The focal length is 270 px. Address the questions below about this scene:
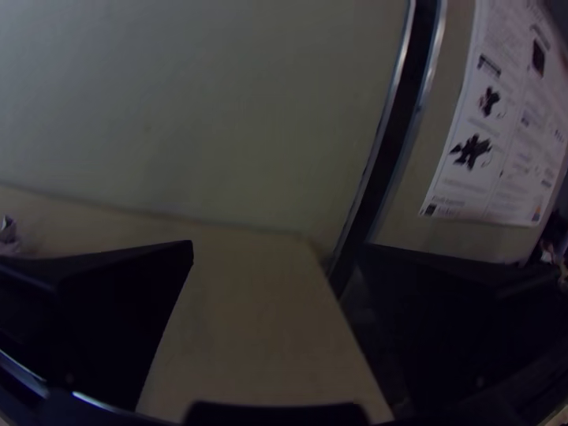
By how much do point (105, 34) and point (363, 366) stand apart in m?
0.727

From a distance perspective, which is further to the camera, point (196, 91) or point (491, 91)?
point (491, 91)

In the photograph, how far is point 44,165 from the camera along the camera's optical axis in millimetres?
433

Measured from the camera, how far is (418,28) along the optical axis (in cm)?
45.6

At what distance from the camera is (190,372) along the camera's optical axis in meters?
0.279

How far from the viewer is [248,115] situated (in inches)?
19.56

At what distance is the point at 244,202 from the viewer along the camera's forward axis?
586 millimetres

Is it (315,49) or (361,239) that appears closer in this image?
(315,49)

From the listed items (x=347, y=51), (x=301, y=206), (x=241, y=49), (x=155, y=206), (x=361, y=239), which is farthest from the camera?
(x=361, y=239)

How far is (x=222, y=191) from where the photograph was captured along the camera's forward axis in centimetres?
56.2

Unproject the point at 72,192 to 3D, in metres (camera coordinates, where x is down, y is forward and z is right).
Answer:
(-0.031, 0.481, -0.483)

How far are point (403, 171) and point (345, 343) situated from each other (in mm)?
435

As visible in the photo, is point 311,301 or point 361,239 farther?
point 361,239

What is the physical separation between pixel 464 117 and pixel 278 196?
540 mm

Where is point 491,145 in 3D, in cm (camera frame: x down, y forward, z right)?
(-18.5, 64.4, 64.9)

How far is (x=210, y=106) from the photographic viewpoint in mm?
473

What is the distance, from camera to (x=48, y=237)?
364mm

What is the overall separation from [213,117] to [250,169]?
0.430ft

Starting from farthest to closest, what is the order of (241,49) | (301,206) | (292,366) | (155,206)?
(301,206) → (155,206) → (241,49) → (292,366)

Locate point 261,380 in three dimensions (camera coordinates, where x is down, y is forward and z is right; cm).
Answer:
(21.6, 29.8, -2.7)

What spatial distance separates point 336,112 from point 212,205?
1.084ft

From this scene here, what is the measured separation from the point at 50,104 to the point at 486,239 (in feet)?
4.780

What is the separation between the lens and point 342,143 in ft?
1.861
